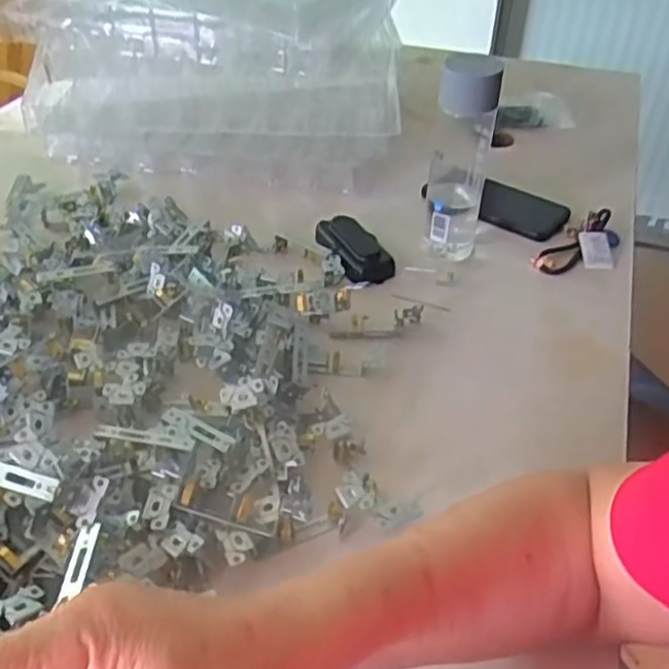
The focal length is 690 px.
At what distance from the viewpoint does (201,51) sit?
78.4 centimetres

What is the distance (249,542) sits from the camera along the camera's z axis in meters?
0.448

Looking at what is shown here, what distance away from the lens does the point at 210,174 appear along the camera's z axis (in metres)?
0.867

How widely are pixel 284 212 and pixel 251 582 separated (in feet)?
1.587

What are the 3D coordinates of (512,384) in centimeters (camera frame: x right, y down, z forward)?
(15.9, 4.5, 61.7)

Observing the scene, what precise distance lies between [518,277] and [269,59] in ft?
1.195

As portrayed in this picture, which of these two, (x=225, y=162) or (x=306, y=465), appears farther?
(x=225, y=162)

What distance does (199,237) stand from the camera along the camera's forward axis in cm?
75.2

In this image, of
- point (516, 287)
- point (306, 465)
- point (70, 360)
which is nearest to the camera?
point (306, 465)

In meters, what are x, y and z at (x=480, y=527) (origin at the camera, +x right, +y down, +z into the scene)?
(0.074, 0.098, 0.348)

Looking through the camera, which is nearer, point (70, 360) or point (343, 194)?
point (70, 360)

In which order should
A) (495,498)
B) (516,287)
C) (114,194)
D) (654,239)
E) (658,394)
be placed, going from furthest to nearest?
(654,239) > (658,394) > (114,194) > (516,287) > (495,498)

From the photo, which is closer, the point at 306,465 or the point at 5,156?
the point at 306,465

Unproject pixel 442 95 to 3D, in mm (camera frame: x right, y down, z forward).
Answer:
(97, -215, 617)

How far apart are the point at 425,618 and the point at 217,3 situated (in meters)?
0.640

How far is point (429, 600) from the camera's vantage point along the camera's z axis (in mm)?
311

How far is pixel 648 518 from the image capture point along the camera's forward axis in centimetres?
34.1

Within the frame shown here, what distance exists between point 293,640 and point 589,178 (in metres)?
0.782

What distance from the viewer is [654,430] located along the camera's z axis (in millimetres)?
1062

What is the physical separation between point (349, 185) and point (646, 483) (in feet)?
1.891

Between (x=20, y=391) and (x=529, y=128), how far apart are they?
80.2 cm

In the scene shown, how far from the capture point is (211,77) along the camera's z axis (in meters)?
0.844

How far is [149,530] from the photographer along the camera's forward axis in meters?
0.450
